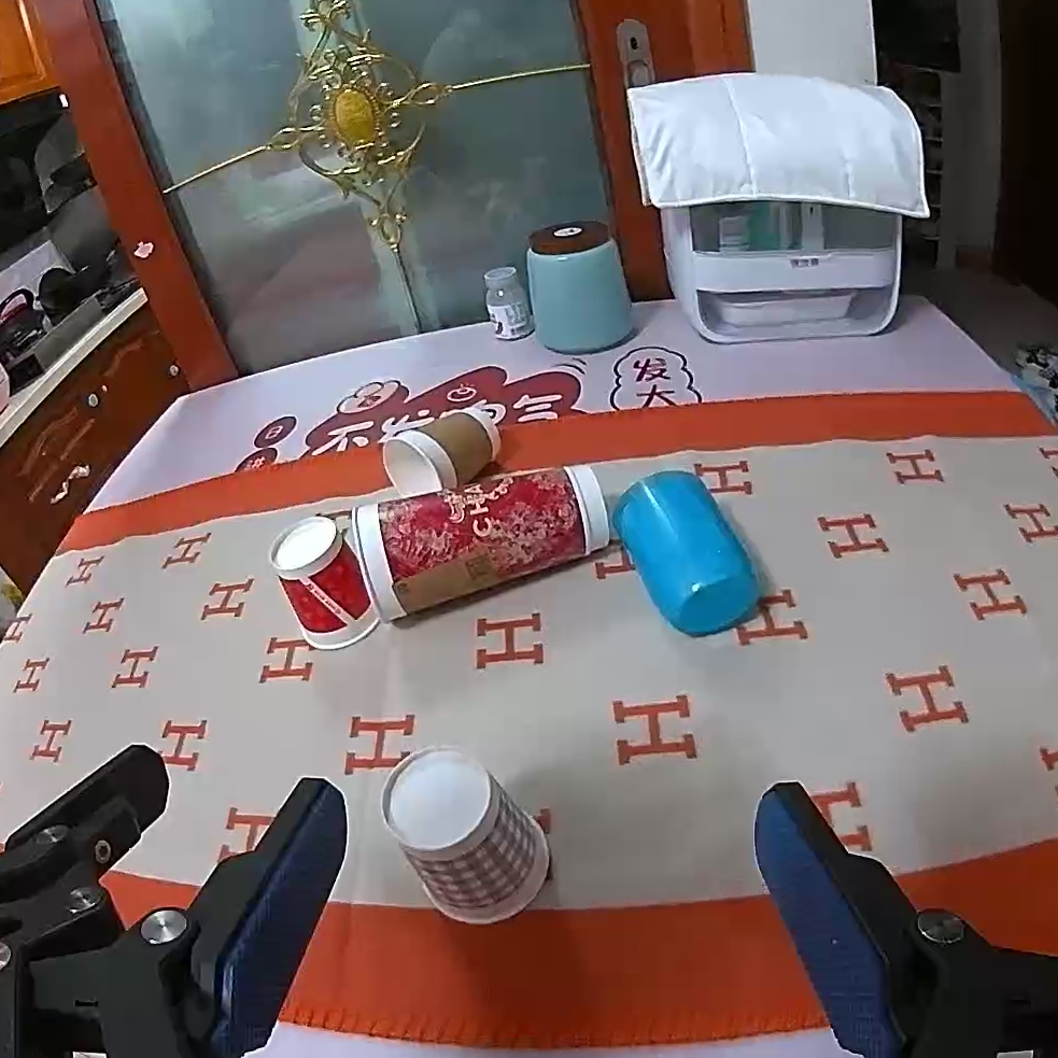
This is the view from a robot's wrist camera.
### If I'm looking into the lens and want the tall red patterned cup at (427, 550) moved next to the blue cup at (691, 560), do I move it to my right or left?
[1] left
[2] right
[1] left

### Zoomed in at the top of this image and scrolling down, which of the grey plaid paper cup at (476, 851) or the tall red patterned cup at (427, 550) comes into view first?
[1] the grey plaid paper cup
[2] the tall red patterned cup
[2] the tall red patterned cup

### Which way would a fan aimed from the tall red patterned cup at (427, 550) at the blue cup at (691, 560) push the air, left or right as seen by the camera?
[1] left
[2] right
[2] right

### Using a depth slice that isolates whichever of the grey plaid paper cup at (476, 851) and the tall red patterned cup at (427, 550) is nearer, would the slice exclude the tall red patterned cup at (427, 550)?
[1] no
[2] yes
[2] yes

